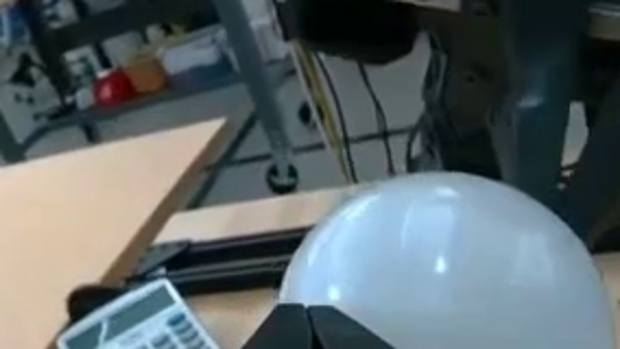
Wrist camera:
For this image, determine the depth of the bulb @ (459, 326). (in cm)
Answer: 11.4 centimeters, roughly.
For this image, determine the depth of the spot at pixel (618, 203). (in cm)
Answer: 16.3 centimeters, roughly.
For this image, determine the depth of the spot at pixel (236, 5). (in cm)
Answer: 266.0 centimeters, roughly.
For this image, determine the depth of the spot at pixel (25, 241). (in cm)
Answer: 97.8 centimeters, roughly.
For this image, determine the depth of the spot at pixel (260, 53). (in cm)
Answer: 277.3 centimeters, roughly.
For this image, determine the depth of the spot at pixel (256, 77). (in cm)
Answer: 277.4 centimeters, roughly.
